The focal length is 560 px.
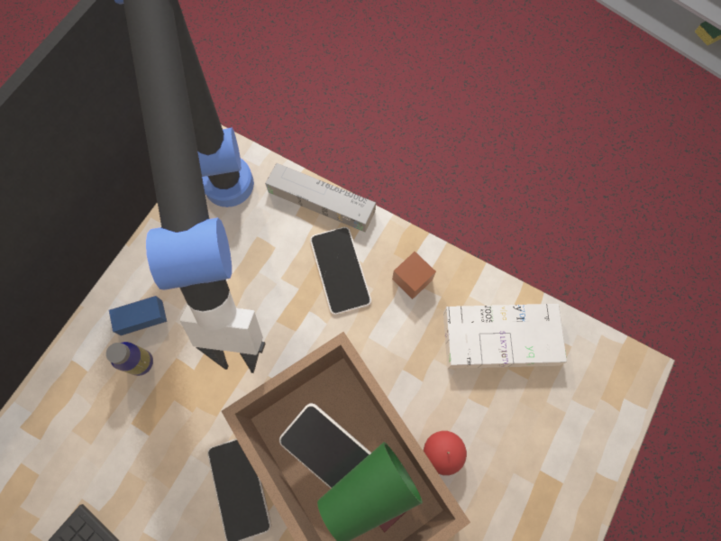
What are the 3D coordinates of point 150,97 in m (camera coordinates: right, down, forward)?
(-0.227, -0.186, 0.600)

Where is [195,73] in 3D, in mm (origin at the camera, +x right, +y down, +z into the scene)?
(-221, -264, 744)

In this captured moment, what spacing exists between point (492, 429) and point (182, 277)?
0.538 m

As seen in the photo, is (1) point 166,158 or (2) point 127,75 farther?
(2) point 127,75

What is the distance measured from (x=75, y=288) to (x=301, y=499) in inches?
24.13

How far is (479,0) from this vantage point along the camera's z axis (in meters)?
2.054

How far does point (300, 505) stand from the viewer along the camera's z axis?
2.704ft

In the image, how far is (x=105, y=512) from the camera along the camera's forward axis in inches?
32.70

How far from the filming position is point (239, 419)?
0.766m

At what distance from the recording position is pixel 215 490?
2.730 feet

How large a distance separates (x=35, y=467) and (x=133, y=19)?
0.673 meters

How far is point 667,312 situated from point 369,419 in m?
1.228

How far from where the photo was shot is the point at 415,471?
845 mm

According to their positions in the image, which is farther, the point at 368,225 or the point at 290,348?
the point at 368,225

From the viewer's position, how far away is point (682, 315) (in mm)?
1679

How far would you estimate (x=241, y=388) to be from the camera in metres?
0.887

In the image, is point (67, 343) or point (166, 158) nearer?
point (166, 158)
